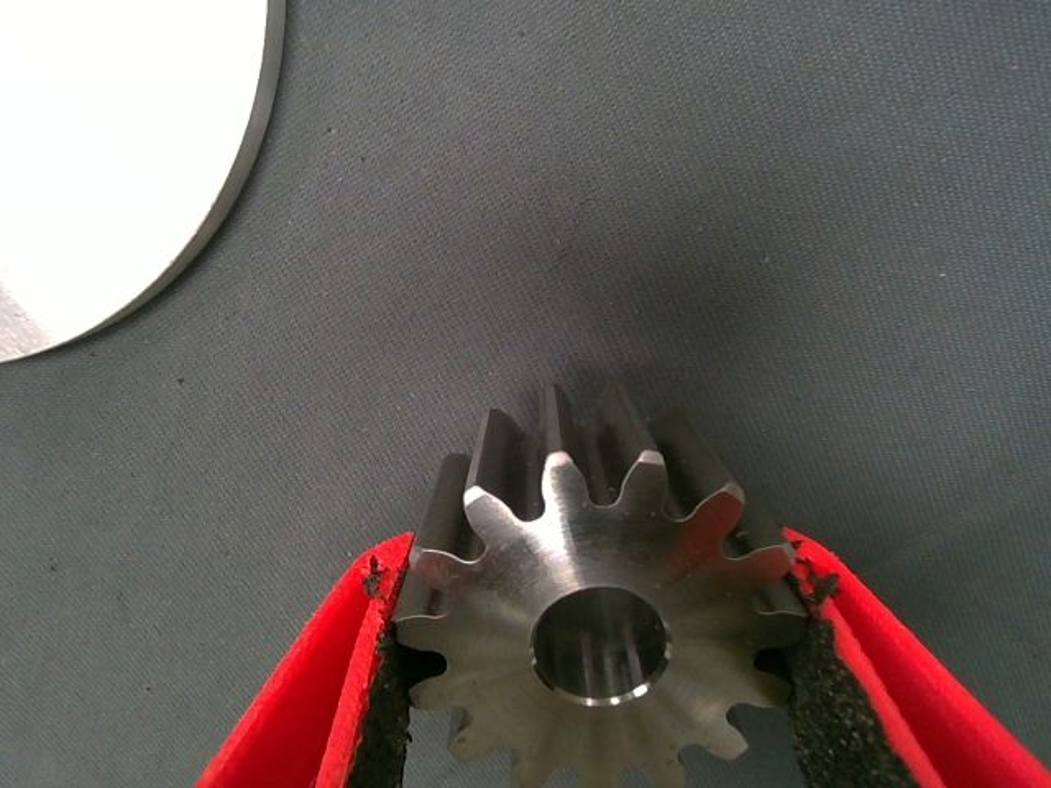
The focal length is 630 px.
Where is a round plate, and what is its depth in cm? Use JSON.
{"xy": [137, 99], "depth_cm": 10.0}
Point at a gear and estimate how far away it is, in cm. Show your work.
Location: (596, 600)
Endpoints: (404, 588), (787, 588)
Size in the image = 787 − 404 = 383 px
Physical size ≈ 4.7 cm
Distance from the camera = focal length × physical size ÷ size in the image = 630 × 4.7 ÷ 383 = 7.7 cm
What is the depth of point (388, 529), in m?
0.126
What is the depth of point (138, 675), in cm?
13.6
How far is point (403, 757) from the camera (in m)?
0.072
